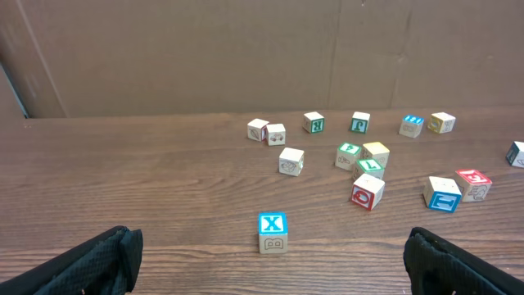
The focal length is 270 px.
1. From the camera's viewpoint, should the red-faced cube near (x=473, y=183) be moved right or left to close the sideways gap to the green-bordered white cube near (x=348, y=151)?
Left
2. On which side of the red-faced cube near (x=473, y=183), left or right as the camera sees it, should a brace go so it doesn't tip when the gripper pushes it sideways?
Right
